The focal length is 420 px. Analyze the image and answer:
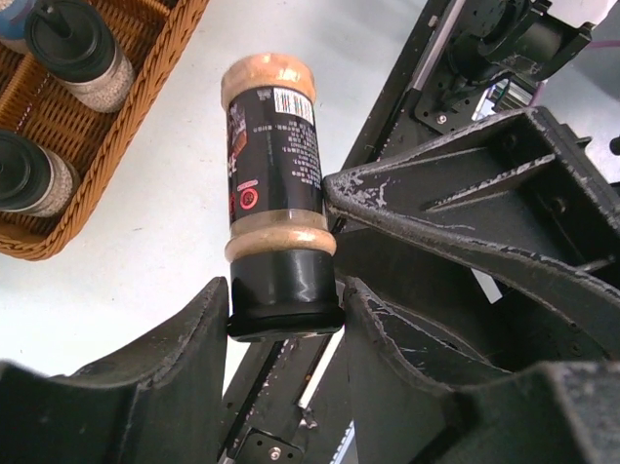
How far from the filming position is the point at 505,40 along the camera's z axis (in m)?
0.392

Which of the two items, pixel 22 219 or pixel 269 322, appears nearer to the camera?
pixel 269 322

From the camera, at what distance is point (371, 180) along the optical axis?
0.156 m

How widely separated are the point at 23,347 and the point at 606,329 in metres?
0.503

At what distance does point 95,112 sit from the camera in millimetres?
428

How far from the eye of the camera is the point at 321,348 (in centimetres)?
49.7

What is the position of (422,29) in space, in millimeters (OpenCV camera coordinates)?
(135, -245, 512)

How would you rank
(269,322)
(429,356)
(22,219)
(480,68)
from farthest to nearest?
(480,68), (22,219), (269,322), (429,356)

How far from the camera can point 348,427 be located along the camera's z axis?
50.4 cm

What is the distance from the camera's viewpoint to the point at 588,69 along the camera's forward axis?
0.562m

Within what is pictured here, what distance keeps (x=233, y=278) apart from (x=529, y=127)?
0.120 m

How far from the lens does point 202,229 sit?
464 mm

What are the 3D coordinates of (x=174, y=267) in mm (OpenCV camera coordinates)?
(-151, 40, 459)

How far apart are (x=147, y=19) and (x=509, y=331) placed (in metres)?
0.435

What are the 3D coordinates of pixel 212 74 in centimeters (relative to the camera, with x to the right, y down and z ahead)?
(-10.9, -17.5, 46.0)

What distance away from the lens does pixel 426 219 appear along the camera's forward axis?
0.494 ft

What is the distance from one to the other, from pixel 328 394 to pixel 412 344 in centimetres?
44.7

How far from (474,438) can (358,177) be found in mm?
118

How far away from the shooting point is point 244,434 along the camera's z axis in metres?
0.480

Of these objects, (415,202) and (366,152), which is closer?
(415,202)

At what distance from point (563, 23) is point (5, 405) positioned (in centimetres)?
46.6

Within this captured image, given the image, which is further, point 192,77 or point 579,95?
point 579,95

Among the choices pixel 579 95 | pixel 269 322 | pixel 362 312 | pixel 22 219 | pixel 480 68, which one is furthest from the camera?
pixel 579 95
